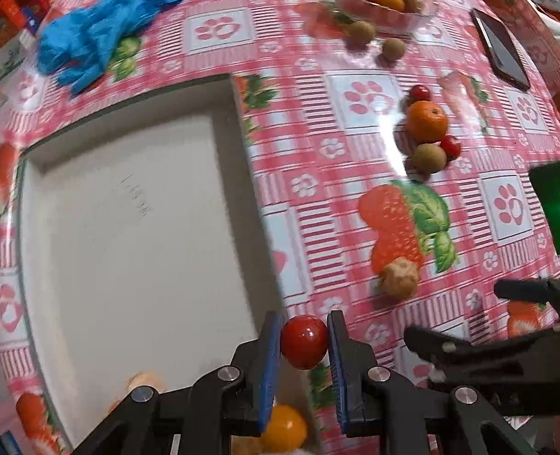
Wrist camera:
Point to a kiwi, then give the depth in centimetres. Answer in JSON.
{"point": [429, 158], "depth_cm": 20.7}

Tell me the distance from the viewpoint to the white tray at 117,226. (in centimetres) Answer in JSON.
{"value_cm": 20.2}

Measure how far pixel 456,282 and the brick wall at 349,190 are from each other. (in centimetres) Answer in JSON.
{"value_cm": null}

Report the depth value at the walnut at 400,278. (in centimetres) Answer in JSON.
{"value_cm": 18.3}

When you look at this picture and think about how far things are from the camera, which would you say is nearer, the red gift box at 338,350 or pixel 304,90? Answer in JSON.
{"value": null}

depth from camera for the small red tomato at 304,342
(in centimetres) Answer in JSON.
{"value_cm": 10.8}

